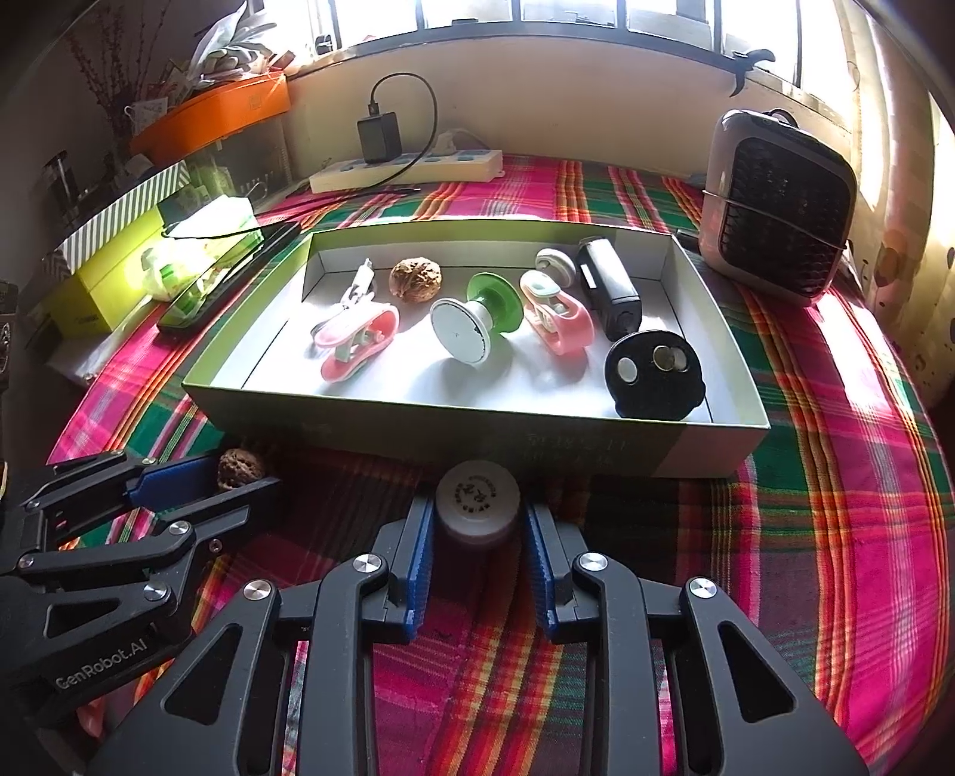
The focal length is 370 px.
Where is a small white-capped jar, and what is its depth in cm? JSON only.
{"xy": [477, 501], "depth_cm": 11.0}
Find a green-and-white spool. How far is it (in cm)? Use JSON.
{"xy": [474, 325], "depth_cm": 15.0}
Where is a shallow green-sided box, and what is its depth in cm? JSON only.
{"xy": [704, 445], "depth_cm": 10.8}
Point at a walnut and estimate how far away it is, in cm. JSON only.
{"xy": [415, 277], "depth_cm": 19.3}
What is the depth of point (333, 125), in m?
0.443
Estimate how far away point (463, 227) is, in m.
0.211
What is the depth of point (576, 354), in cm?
17.3
